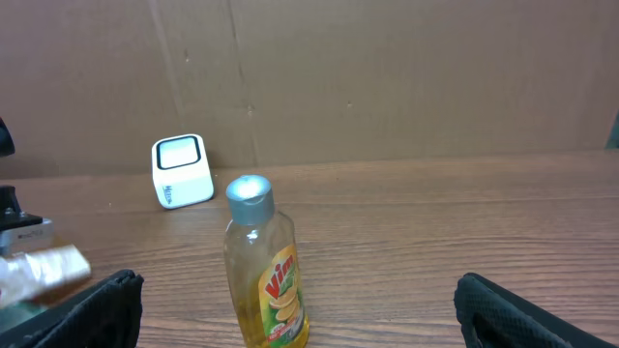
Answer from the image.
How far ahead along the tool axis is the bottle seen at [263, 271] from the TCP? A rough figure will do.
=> 4 in
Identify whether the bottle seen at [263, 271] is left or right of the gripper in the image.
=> left
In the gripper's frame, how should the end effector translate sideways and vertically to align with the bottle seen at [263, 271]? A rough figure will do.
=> 1 in to the left / 3 in down
